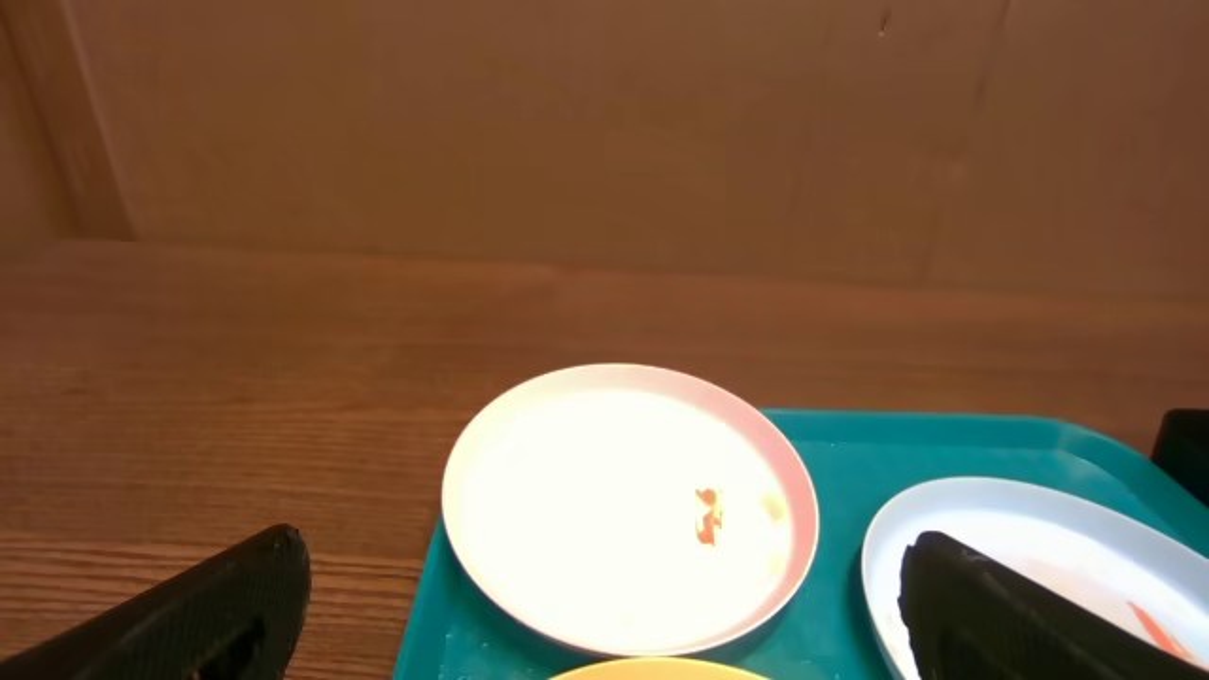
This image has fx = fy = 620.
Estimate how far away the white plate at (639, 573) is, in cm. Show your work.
Physical size ≈ 18.3 cm
Opposite edges: (442, 510), (817, 510)
Apparent size = 817 - 442 = 375 px
Depth = focal length * physical size / apparent size = 620 * 18.3 / 375 = 30.3 cm
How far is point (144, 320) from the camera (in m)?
0.481
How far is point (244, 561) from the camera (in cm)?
7.9
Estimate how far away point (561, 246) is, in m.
0.613
